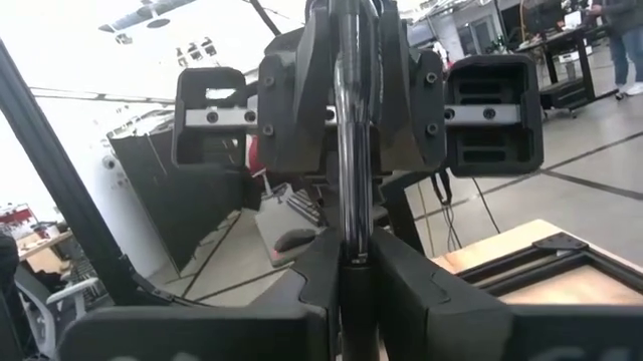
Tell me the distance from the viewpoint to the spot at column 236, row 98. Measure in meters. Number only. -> 0.175
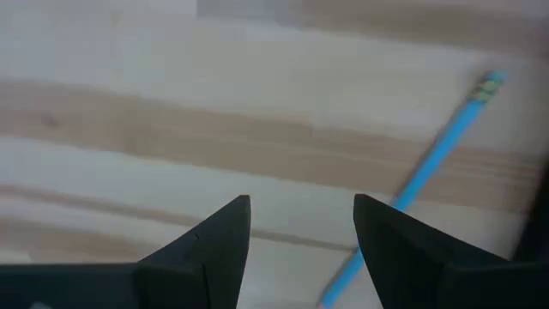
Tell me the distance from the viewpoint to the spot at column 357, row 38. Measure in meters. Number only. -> 0.157
